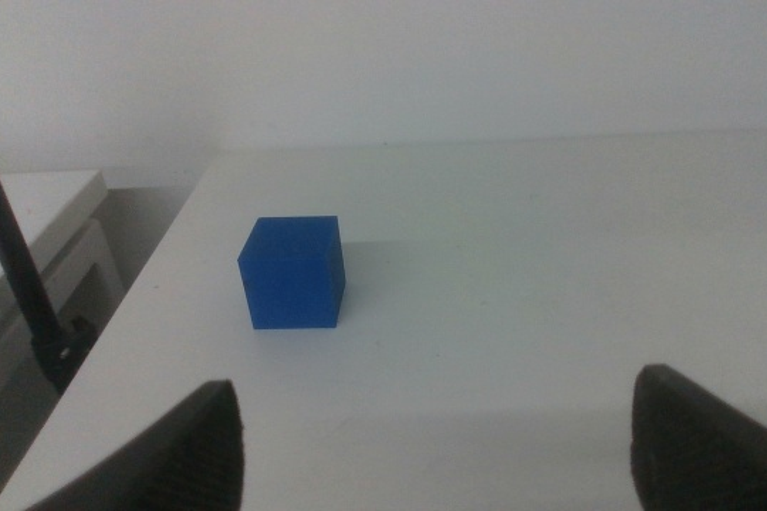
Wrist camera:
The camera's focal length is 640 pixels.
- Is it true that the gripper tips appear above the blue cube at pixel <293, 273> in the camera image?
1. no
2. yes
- 1
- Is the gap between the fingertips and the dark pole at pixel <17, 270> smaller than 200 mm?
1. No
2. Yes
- 1
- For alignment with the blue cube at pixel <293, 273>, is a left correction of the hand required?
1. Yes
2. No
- 1
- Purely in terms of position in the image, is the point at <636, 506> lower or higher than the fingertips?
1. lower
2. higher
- 1
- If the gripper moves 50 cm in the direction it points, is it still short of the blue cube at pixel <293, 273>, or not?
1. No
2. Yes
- 1
